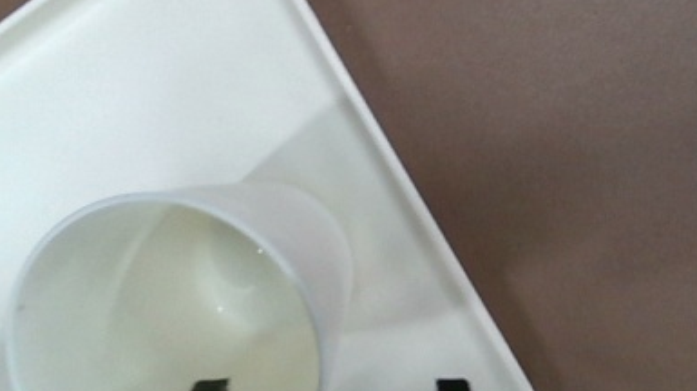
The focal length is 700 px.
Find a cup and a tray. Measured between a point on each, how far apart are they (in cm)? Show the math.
Cup: pixel (152, 292), depth ≈ 22.4 cm
Tray: pixel (178, 64), depth ≈ 23.4 cm
Difference in the image plane ≈ 7.5 cm
Depth difference = 23.4 - 22.4 = 1.0 cm
Total distance = sqrt(difference in the image plane^2 + depth difference^2) = sqrt(7.5^2 + 1.0^2) = 7.6 cm
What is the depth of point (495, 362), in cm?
23.0
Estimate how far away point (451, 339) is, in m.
0.232
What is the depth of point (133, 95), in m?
0.238
